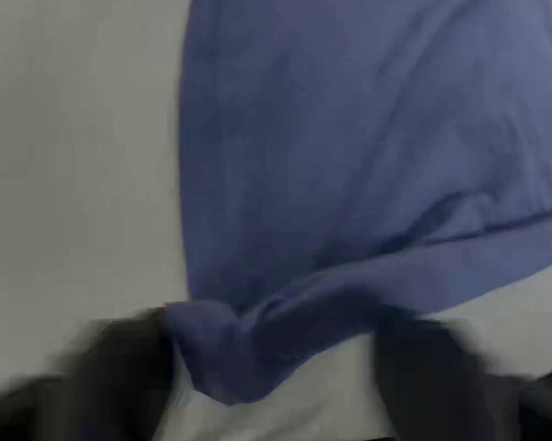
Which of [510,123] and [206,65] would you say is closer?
[206,65]

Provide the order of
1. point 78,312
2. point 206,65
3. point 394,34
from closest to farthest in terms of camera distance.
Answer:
1. point 78,312
2. point 206,65
3. point 394,34

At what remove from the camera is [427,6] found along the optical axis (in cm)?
18.4

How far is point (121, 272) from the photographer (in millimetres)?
130

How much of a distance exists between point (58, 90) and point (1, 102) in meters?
0.042

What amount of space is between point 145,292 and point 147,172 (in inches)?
2.20

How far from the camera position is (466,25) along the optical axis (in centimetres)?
19.0

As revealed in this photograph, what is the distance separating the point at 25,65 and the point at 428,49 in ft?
0.897

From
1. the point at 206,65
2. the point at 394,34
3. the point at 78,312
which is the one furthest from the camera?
the point at 394,34

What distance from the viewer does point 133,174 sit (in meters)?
0.137

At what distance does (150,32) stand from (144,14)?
1.8cm

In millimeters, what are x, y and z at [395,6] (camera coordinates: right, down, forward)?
(88, -152, 179)

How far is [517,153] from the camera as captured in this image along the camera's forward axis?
7.39 inches

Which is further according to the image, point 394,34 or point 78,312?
point 394,34

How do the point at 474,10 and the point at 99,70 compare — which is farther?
the point at 474,10

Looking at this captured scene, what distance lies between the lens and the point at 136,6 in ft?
0.493

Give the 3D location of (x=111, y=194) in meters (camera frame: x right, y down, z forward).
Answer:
(-0.077, -0.011, 0.133)

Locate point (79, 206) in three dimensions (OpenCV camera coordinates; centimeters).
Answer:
(-9.2, -0.4, 12.9)

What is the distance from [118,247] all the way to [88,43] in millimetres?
121

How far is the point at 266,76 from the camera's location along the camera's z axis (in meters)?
0.163

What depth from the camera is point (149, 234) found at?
0.443ft

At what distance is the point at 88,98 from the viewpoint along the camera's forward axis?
13.6cm

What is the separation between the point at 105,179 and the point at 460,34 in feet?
0.870
